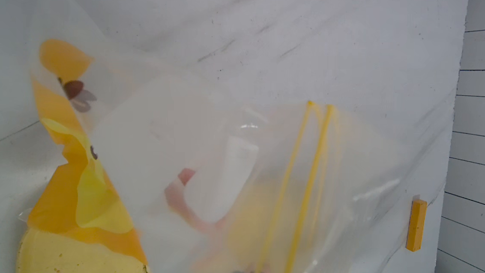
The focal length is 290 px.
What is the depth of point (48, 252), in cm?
21.7
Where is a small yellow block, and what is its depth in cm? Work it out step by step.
Position in the image: (418, 205)
Edge pixels: (413, 251), (420, 200)
Span in pixels = √((420 - 413)² + (251 - 200)²) = 51 px
Actual span ≈ 9.6 cm
Distance from the camera = focal length × actual span / span in pixels = 290 × 9.6 / 51 = 54.6 cm
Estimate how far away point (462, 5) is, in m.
0.582
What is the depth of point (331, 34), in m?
0.372
